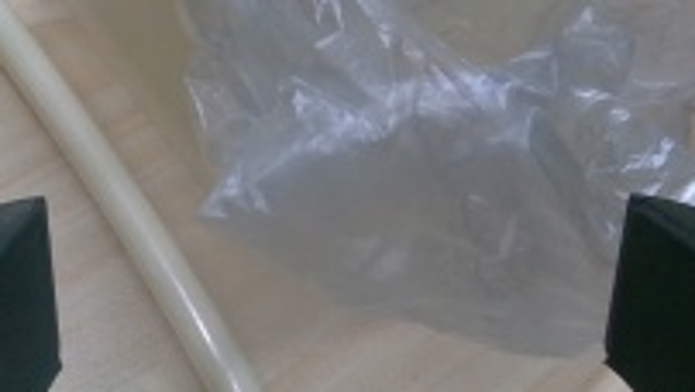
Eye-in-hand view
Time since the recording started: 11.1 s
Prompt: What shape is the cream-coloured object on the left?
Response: It is a long, thin rod with a rounded surface.

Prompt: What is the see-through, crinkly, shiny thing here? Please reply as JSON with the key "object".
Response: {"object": "clear plastic bag"}

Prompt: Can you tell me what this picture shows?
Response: A crumpled clear plastic bag and a cream-coloured rod lie on a light wood-grain surface, with two dark gripper fingers at the edges of the view.

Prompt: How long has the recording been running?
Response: 11.1 seconds

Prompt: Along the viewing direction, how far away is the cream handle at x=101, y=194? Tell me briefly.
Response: 0.180 m.

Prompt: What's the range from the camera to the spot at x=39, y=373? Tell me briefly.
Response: Somewhere near 0.084 m.

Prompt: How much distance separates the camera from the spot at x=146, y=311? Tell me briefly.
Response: Estimated at 0.173 m.

